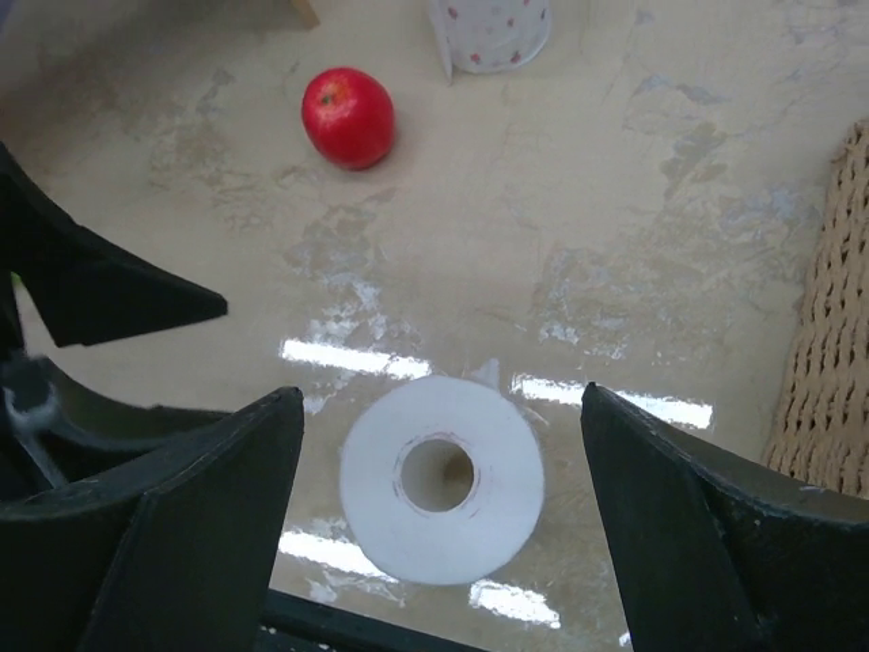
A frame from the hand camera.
Operator: If the gripper visits the red apple at <348, 114> and then comes home, is the homeward part of the trip rightward as seen from the wrist camera?
Robot: yes
Operator: Suppose the bare white roll at <402, 444> and the red apple at <348, 114> traded spots. Would the bare white roll at <402, 444> then be nearer the camera than the red apple at <348, 114>?
Robot: no
